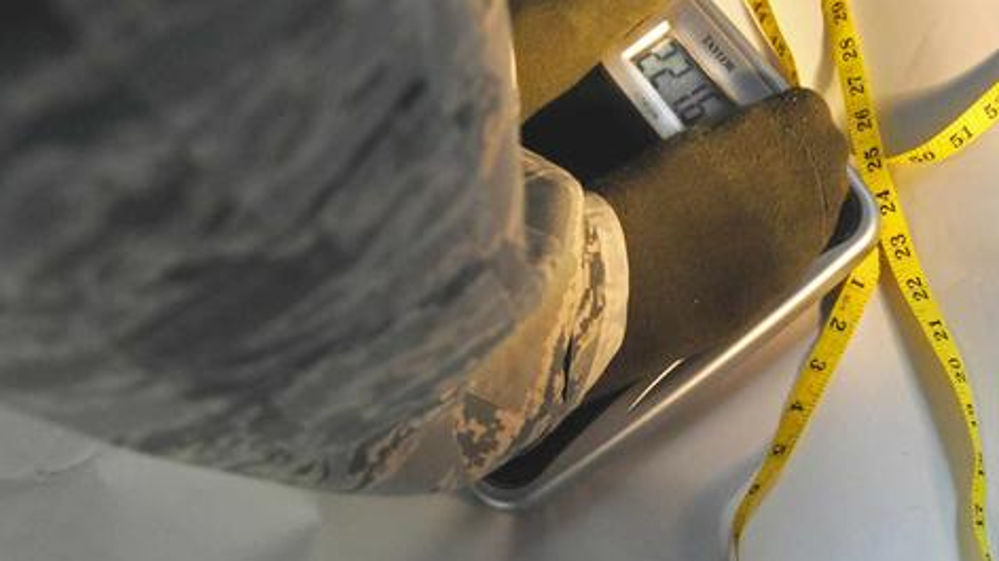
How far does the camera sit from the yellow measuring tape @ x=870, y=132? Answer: Its depth is about 117.5 centimetres.
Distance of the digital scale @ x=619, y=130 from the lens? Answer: Maybe 111.6 centimetres.
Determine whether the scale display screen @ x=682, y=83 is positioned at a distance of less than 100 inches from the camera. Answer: yep
